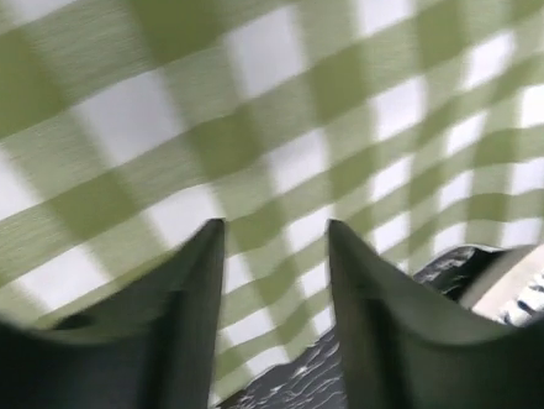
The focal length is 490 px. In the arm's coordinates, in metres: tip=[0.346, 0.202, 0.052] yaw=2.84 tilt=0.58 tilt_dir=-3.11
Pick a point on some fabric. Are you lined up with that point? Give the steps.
Fabric: at (133, 53)
Spot straight below the gripper: (219, 165)
Error right in the image ≈ -0.023 m
Error up in the image ≈ 0.049 m
Image right, in the arm's axes = (cos(yaw), sin(yaw)) = (cos(2.84), sin(2.84)) = (-0.955, 0.297)
Image up, in the arm's axes = (-sin(yaw), cos(yaw)) = (-0.297, -0.955)
Move = error right × image right + error up × image up = -0.023 × (-0.955, 0.297) + 0.049 × (-0.297, -0.955) = (0.007, -0.054) m
Goal = tip + move = (0.346, 0.202) + (0.007, -0.054) = (0.353, 0.148) m
Distance to move = √(0.007² + (-0.054)²) = 0.054 m
Lined up (within 0.02 m)? 0.054 ≥ 0.02, so no
